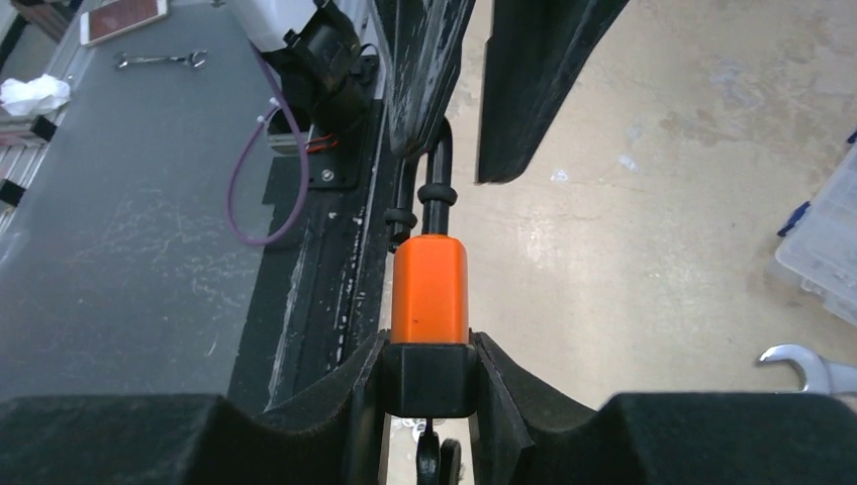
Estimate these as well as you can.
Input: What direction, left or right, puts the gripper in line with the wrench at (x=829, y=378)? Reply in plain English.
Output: Right, judging by the image.
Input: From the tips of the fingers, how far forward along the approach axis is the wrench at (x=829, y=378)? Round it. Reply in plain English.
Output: 10 centimeters from the fingertips.
